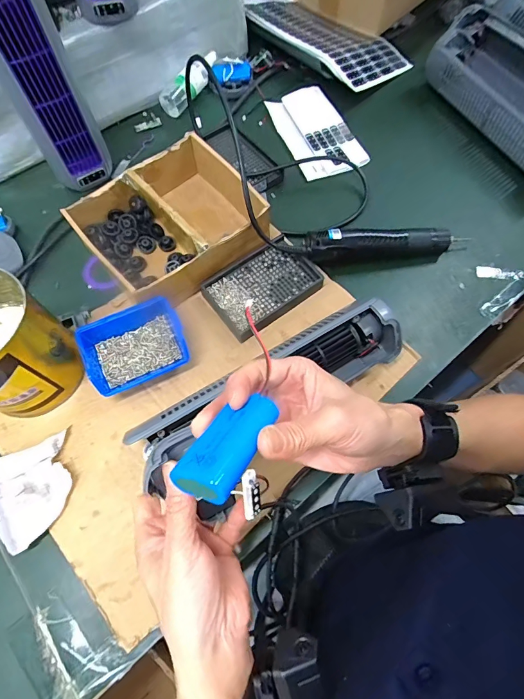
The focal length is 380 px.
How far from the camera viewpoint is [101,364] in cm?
43.9

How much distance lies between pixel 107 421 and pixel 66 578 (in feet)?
0.510

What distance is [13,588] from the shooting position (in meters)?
0.366

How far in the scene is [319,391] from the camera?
0.252 meters

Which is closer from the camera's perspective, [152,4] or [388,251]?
[388,251]

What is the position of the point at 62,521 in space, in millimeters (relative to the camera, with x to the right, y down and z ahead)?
(-205, 177, 386)

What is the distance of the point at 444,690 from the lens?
0.632 ft

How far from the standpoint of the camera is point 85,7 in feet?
1.663

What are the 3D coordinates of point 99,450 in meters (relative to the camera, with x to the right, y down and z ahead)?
(-0.179, 0.111, 0.413)

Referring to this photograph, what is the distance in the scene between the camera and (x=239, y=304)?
47.1 centimetres

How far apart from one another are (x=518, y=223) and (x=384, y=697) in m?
0.592

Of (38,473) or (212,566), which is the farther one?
(38,473)

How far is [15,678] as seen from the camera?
33.9 centimetres

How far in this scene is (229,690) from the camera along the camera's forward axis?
0.762ft

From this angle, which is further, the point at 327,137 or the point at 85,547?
the point at 327,137

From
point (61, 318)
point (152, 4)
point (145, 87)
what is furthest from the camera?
point (145, 87)

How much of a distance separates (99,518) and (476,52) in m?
0.923

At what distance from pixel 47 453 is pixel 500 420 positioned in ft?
1.452

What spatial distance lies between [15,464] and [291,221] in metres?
0.476

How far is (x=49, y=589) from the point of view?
14.38 inches

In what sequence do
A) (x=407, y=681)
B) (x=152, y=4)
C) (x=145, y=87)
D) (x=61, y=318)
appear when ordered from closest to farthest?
1. (x=407, y=681)
2. (x=61, y=318)
3. (x=152, y=4)
4. (x=145, y=87)

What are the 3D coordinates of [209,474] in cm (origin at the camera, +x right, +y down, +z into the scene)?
(-2.6, 6.3, 19.0)

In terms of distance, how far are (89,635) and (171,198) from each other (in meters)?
0.534
